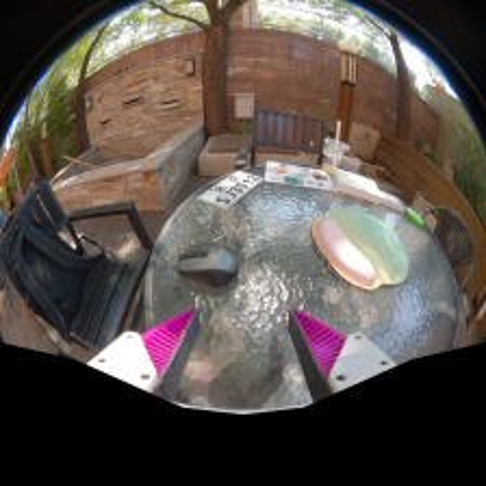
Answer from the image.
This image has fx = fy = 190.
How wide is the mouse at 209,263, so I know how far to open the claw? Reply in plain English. I'd put it at 57 millimeters.
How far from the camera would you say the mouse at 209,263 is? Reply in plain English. Close to 258 millimeters.
